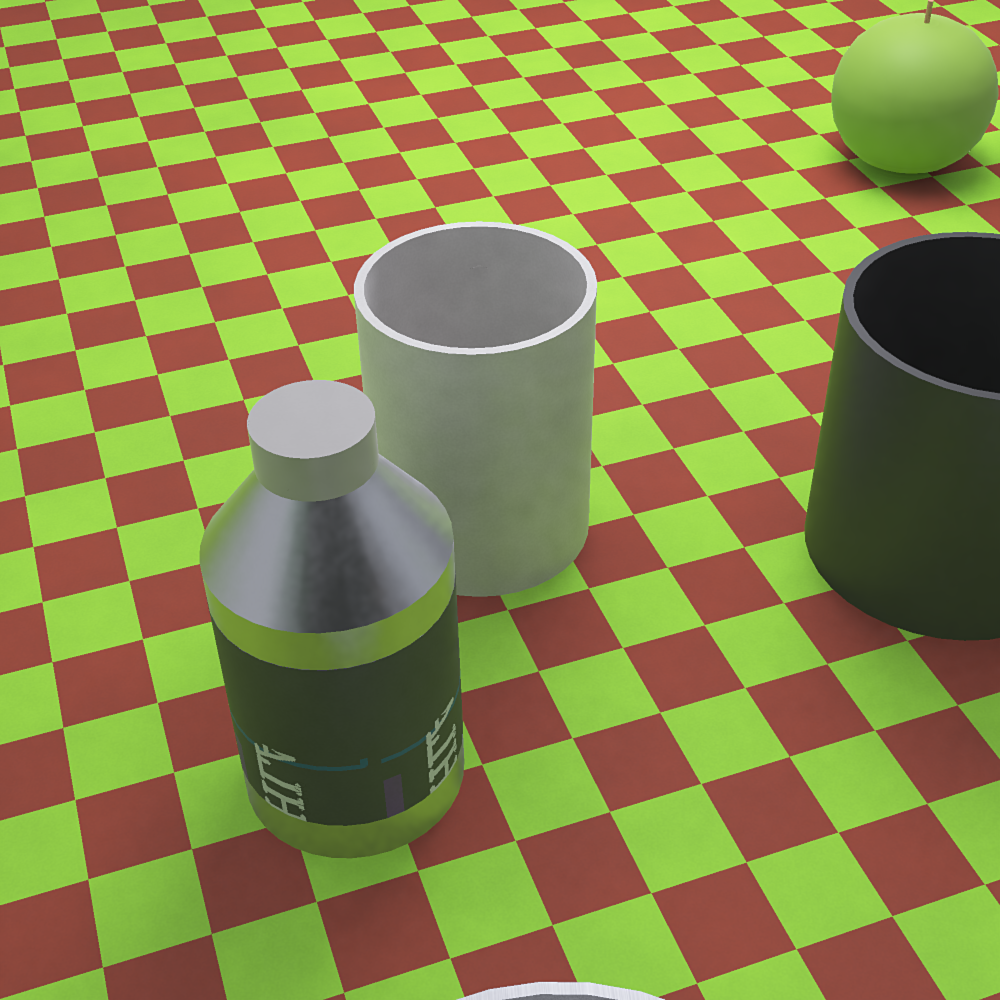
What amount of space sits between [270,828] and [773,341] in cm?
29.5

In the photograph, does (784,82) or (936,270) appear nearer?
(936,270)

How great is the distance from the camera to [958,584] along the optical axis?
1.457 feet

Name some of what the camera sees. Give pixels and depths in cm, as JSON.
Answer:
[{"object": "mug", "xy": [491, 401], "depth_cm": 42.5}]

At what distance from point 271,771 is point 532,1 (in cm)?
59.6

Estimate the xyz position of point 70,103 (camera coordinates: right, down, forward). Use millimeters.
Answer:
(-225, -207, 757)

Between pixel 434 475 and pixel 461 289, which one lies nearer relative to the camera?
pixel 434 475

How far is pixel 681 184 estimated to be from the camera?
26.89 inches

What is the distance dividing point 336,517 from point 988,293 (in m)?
0.251

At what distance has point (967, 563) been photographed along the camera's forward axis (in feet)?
1.437

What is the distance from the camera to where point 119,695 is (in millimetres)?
447

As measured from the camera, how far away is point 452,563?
0.365 m

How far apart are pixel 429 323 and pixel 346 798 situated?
0.569 ft

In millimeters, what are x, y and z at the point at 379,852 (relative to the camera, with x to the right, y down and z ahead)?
(-33, 98, 401)

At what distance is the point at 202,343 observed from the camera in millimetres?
590

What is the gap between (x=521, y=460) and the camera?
443mm

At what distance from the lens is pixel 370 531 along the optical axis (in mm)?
344

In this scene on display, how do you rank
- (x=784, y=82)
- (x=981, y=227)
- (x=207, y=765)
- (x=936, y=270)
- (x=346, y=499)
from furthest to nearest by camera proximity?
(x=784, y=82) > (x=981, y=227) > (x=936, y=270) > (x=207, y=765) > (x=346, y=499)
